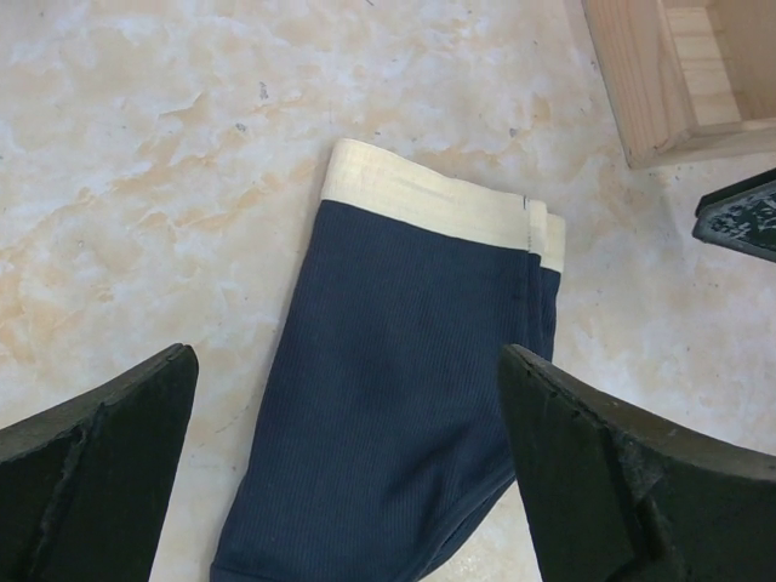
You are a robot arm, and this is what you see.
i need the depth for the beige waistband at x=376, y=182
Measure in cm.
27.8 cm
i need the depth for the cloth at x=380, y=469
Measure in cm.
26.7 cm
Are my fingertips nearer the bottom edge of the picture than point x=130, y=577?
no
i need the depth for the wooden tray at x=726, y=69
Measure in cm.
37.6 cm
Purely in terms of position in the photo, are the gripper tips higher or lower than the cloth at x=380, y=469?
higher
